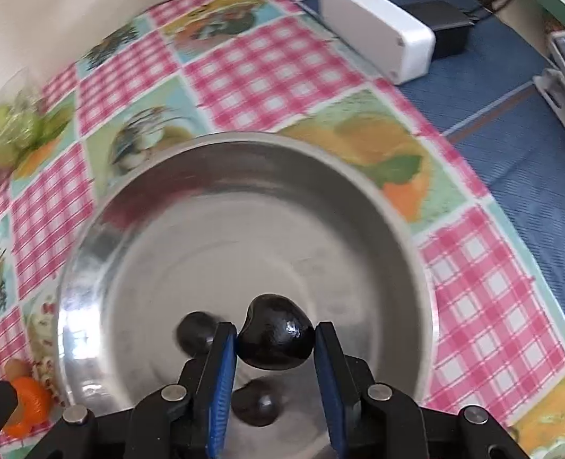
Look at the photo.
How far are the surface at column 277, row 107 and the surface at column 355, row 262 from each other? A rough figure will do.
13cm
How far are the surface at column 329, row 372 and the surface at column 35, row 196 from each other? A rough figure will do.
34cm
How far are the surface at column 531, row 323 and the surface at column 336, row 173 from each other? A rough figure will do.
15cm
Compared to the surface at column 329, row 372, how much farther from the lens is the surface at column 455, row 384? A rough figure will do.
6cm
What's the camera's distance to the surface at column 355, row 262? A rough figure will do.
18cm
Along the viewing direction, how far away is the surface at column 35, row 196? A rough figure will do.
27cm
